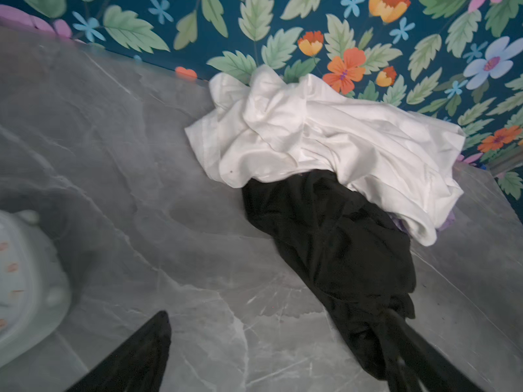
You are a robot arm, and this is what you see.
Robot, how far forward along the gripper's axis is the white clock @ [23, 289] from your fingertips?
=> About 3.8 cm.
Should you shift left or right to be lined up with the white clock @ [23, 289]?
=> Pretty sure it's left.
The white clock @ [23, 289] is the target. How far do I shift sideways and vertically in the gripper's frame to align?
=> The in-plane displacement from the gripper axis to the white clock @ [23, 289] amounts to 15.8 cm left and 2.1 cm down.
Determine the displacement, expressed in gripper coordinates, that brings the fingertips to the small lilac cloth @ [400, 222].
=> Move the gripper 15.0 cm right, 5.6 cm down and 16.2 cm forward.
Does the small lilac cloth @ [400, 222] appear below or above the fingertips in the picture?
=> In the picture, the small lilac cloth @ [400, 222] is above the fingertips.
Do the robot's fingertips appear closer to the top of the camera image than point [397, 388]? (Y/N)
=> Y.
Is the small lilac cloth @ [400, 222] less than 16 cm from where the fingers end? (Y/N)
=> N.
